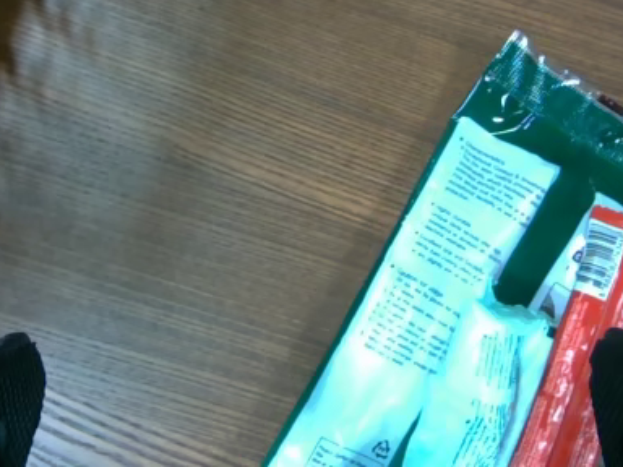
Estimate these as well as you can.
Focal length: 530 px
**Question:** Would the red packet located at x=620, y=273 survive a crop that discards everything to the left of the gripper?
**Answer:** yes

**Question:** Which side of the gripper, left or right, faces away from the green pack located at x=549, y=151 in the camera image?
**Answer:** left

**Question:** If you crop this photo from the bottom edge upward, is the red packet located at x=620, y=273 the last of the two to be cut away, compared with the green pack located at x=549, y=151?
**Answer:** no

